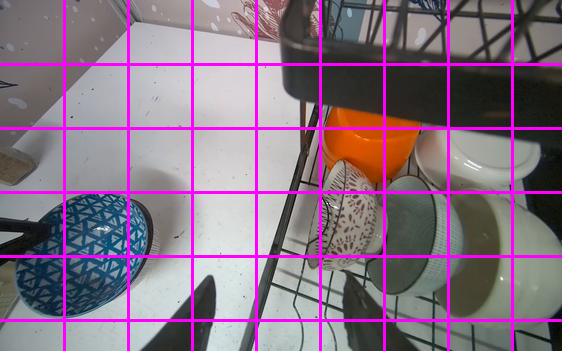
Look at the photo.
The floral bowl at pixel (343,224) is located 8.7 cm from the end effector's fingertips.
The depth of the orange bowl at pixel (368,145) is 21.6 cm.
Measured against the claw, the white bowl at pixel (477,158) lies right.
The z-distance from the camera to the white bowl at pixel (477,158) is 21.4 cm.
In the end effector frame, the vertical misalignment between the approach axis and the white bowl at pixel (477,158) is 0.4 cm up.
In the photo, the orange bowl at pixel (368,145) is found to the right of the gripper.
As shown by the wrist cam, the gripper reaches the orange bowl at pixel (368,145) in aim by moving up.
